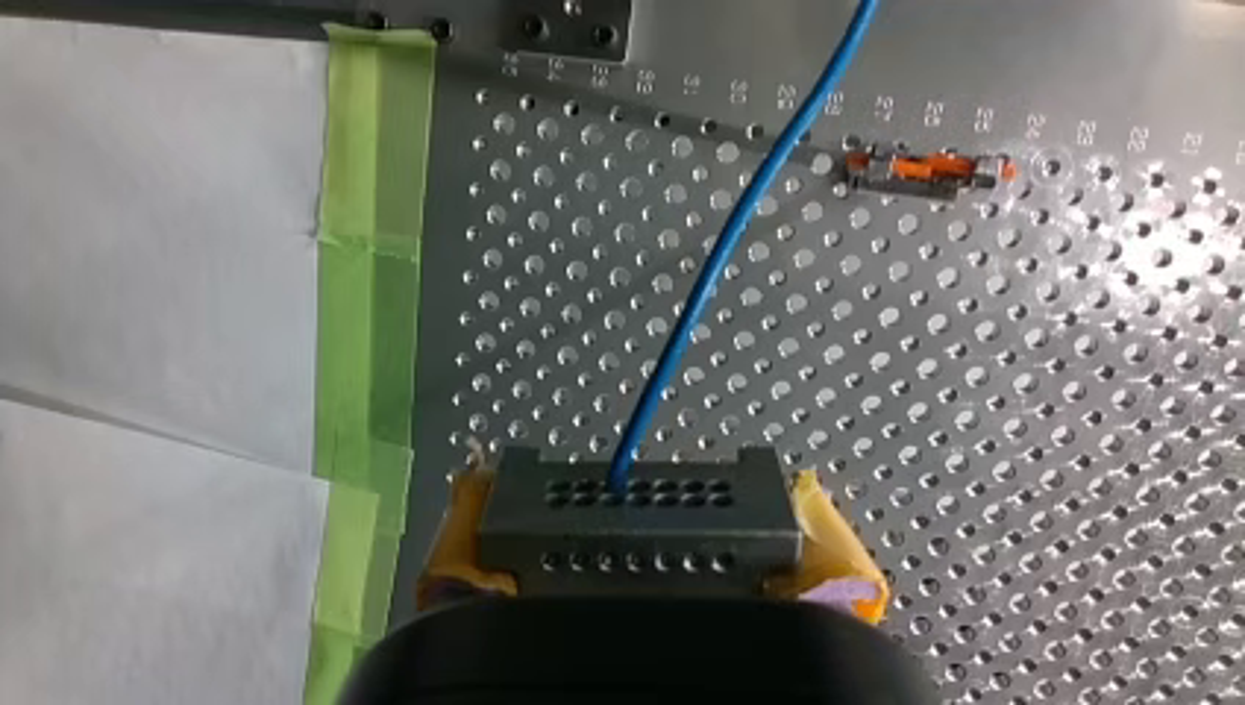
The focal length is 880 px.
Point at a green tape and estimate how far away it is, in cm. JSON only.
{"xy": [383, 63], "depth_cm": 39.6}
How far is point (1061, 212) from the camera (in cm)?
36.3
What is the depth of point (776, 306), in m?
0.391
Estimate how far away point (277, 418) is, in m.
0.445
